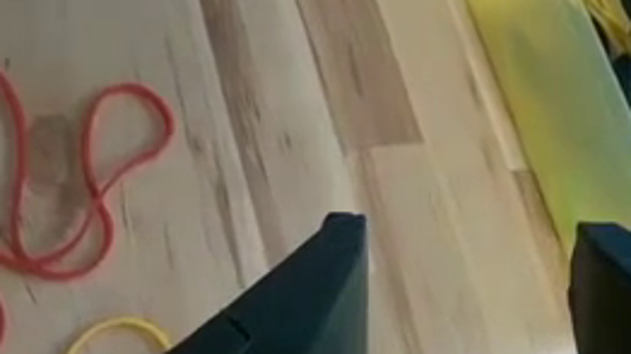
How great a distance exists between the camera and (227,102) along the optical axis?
0.983 feet

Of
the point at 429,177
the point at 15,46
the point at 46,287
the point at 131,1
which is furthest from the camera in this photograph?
the point at 429,177

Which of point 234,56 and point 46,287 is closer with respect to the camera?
point 46,287

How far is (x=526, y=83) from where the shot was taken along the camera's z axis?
36.0 cm

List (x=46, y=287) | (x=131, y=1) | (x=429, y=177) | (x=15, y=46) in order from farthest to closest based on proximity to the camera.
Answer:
(x=429, y=177)
(x=131, y=1)
(x=15, y=46)
(x=46, y=287)

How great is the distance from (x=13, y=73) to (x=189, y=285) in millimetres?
90

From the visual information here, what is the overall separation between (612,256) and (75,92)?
8.76 inches

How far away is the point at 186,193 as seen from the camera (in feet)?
0.92

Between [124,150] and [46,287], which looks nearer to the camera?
[46,287]

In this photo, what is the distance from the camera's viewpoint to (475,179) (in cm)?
34.4

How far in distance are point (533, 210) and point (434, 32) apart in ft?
0.32

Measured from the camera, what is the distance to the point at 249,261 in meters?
0.28

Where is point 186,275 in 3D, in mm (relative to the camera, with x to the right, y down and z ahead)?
(-41, 32, 268)

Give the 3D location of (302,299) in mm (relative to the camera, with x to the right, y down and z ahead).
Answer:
(-1, 12, 79)

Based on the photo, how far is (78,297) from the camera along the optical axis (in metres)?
0.25

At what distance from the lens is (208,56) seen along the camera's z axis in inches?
11.94

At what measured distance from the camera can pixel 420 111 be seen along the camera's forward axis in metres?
0.34

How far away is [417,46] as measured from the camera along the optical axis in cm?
35.8

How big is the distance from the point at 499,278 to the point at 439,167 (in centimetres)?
5.3

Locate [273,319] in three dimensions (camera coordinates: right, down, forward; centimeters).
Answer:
(-0.4, 1.3, 7.5)

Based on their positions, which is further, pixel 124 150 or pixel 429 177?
pixel 429 177

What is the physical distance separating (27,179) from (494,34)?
223mm
